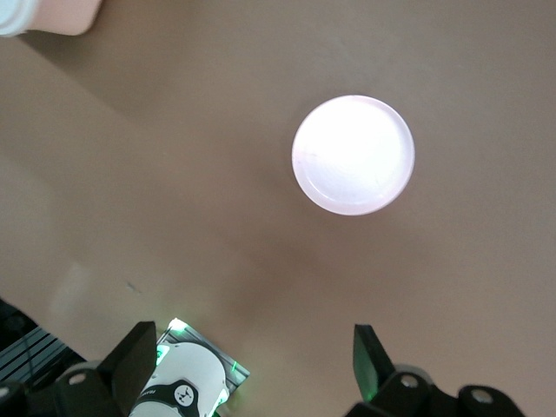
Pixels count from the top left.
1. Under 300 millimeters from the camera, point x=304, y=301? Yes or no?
no
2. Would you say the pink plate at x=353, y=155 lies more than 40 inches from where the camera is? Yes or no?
no
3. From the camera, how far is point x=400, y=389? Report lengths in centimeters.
10.1
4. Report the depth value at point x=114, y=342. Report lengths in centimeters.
75.4
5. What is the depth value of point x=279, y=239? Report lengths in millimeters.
604
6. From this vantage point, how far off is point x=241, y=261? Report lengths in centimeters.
63.2
